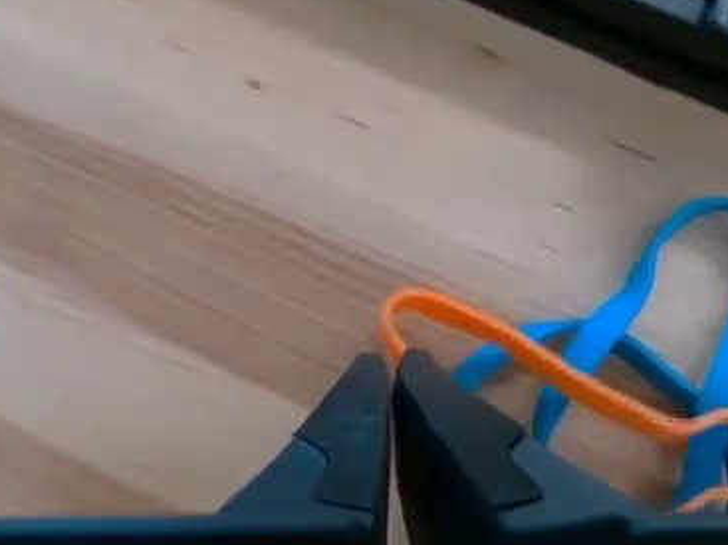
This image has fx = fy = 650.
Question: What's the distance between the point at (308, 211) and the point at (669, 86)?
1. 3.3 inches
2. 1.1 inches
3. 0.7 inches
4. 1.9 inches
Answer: 1

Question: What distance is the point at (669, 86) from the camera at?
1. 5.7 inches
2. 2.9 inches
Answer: 1

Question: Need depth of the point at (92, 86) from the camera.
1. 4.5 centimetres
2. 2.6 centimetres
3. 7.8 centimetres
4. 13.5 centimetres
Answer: 4

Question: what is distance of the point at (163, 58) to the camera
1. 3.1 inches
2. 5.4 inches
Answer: 2

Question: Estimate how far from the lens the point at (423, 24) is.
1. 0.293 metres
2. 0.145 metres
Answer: 2

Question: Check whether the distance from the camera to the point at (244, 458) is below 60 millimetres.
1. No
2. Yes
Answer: 1

